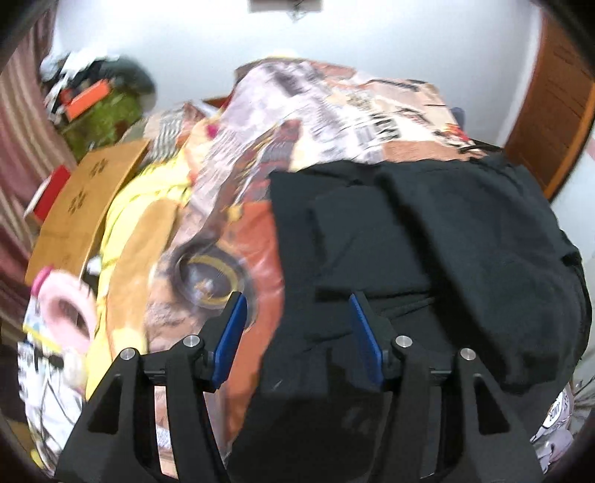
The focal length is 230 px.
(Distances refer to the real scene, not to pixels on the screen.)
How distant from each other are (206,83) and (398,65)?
4.128 feet

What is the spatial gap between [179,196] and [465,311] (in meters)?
0.423

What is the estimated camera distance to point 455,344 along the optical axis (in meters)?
0.150

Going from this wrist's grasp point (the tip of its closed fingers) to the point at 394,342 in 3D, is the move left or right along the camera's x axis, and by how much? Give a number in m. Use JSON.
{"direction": "right", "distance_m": 0.035}

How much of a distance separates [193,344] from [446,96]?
6.521ft

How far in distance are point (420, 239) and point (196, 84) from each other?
1.561 m

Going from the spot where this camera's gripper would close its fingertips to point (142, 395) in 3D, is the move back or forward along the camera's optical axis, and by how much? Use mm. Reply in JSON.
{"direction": "back", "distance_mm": 82}

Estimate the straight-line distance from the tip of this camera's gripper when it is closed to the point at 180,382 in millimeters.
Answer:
86

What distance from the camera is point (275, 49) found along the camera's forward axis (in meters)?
1.015

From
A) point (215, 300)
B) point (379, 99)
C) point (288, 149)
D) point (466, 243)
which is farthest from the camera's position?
point (379, 99)

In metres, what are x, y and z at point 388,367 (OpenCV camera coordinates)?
(0.030, 0.044, 0.065)

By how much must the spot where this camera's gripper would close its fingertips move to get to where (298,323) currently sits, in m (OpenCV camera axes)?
(-0.001, 0.047, 0.080)

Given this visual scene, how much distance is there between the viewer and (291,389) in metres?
0.171

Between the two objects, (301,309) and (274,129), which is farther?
(274,129)

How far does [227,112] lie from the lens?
47.8cm

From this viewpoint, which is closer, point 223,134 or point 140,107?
point 223,134

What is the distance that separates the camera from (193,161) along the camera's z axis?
16.22 inches

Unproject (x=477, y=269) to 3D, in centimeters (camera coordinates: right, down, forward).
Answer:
(19.4, 3.3, 19.2)

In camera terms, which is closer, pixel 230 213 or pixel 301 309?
pixel 301 309

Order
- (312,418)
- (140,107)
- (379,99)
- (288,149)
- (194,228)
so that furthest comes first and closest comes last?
1. (140,107)
2. (379,99)
3. (288,149)
4. (194,228)
5. (312,418)

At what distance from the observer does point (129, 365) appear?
54mm

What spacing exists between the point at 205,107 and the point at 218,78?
640 millimetres

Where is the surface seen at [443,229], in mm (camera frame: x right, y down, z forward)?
(174, -12, 237)

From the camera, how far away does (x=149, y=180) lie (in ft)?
1.030

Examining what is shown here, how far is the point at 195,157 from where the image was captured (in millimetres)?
421

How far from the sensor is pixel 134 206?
28.3cm

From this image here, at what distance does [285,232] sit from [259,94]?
40.1cm
